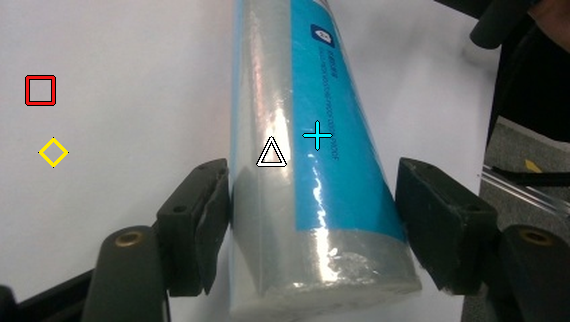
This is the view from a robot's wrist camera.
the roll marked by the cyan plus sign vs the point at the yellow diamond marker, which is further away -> The point at the yellow diamond marker
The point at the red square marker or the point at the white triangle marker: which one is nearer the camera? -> The point at the white triangle marker
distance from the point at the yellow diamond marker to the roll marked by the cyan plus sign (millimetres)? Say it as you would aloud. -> One hundred thirty-two millimetres
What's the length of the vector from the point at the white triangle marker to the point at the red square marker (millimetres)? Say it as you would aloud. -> One hundred fifty-two millimetres
